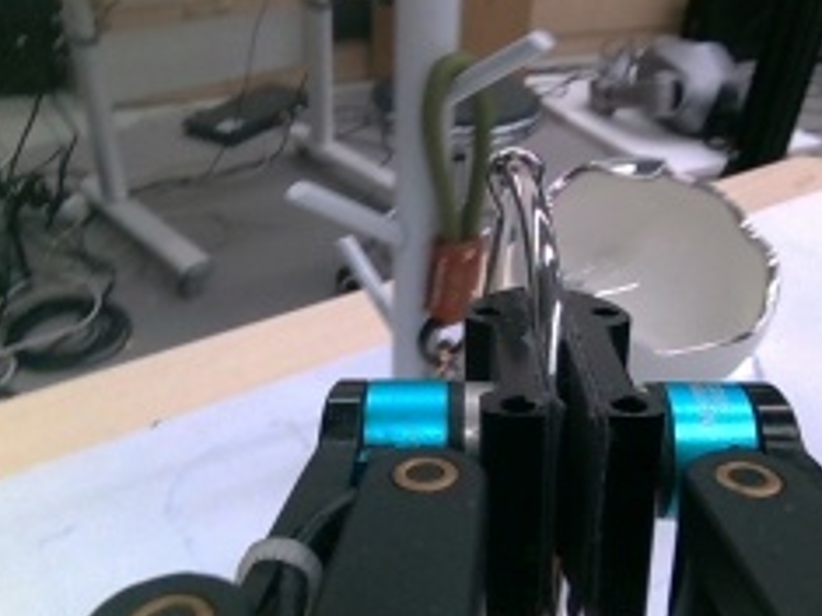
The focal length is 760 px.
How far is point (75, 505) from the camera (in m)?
0.339
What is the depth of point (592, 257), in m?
0.441
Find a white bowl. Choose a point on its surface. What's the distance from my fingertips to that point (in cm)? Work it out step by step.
Where the fingertips would meet: pixel (530, 368), depth ≈ 11.4 cm
White bowl: pixel (662, 253), depth ≈ 43.2 cm
Ahead = object depth - fingertip depth = 43.2 - 11.4 = 31.8 cm
Right of the fingertips ≈ 10.2 cm
Down from the fingertips ≈ -4.4 cm
Distance = √(ahead² + right² + down²) = √(31.8² + 10.2² + (-4.4)²) = 33.7 cm
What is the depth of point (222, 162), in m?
2.127
